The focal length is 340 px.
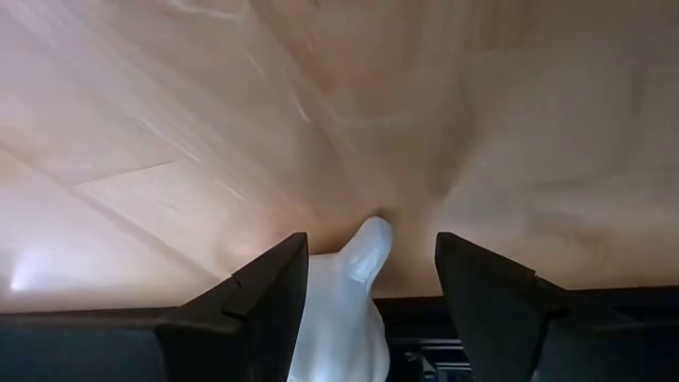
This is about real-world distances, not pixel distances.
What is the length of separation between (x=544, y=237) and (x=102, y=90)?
0.467 feet

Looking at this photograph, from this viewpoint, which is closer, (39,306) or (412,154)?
(412,154)

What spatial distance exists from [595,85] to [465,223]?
0.06m

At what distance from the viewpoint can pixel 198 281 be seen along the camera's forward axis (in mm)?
182

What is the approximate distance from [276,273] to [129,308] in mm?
209

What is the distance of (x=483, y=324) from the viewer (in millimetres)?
79

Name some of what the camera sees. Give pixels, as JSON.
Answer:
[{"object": "whitish garlic bulb", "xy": [350, 309]}]

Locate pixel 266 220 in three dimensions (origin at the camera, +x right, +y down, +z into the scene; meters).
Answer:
(-0.028, 0.009, 0.127)

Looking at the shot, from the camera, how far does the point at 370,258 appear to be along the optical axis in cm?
11.8

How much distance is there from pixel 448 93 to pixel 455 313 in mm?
58

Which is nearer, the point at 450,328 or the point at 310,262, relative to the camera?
the point at 310,262

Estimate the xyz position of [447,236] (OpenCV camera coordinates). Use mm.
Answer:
(31, 12, 102)

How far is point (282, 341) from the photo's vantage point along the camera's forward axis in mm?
77

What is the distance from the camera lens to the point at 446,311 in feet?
0.56

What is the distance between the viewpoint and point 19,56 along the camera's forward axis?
0.260ft

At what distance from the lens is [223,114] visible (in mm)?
88

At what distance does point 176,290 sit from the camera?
19.5 cm

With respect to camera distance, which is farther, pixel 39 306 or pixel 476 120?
pixel 39 306
